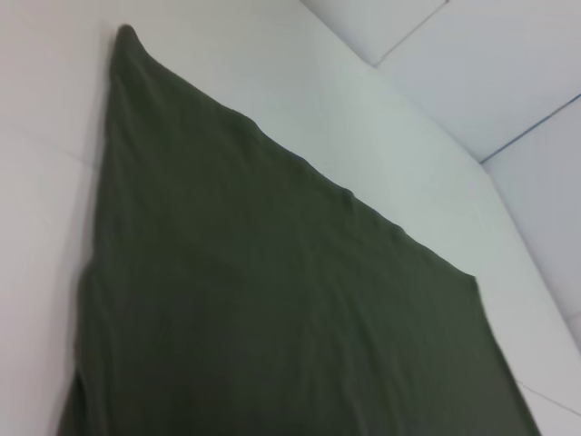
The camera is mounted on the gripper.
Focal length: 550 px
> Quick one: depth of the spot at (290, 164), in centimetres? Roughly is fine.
That's 51 cm.
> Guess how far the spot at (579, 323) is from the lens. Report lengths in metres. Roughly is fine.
I'd say 0.95 m.
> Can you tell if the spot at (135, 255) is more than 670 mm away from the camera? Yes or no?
No
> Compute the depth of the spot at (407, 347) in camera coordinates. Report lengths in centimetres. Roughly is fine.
It's roughly 48 cm from the lens.
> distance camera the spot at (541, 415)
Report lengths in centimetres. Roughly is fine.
62 cm, roughly.
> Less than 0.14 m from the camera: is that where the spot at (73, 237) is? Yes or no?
No
